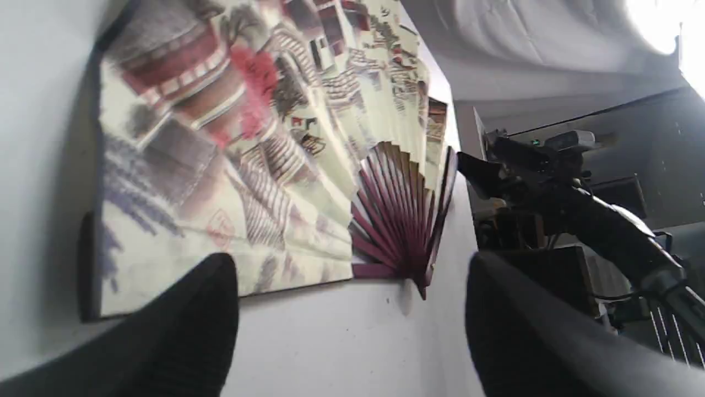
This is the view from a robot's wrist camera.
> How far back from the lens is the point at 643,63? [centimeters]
223.5 centimeters
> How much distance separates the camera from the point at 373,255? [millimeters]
371 millimeters
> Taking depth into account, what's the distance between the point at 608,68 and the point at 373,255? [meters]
2.267 meters
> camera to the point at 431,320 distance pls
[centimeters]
47.6 centimeters
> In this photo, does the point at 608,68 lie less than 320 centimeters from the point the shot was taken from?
yes
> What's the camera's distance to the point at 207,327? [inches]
3.8 inches
